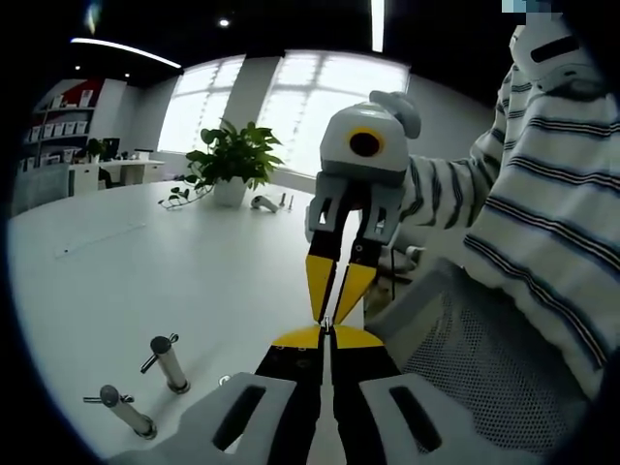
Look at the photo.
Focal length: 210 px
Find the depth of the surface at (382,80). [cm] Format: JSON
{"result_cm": 195.5}
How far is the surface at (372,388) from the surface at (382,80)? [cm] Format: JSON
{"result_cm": 286.0}
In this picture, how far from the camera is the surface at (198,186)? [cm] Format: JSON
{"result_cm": 62.8}
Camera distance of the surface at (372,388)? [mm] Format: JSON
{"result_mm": 51}
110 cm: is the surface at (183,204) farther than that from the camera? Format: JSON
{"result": false}
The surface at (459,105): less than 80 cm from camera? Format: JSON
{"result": false}
